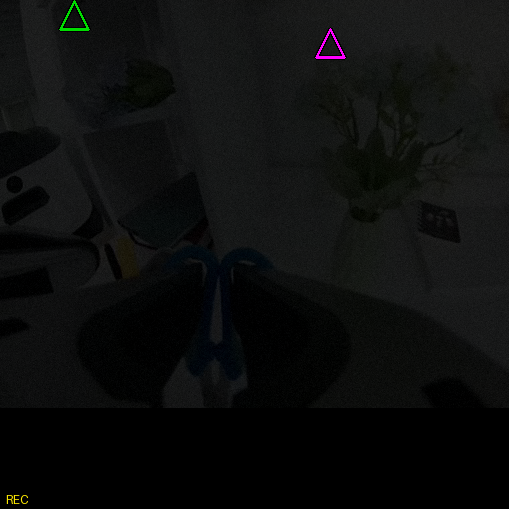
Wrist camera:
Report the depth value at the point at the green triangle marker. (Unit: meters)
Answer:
0.175
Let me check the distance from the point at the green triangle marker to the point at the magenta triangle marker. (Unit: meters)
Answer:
0.478
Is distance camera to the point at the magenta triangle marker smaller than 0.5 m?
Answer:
Yes.
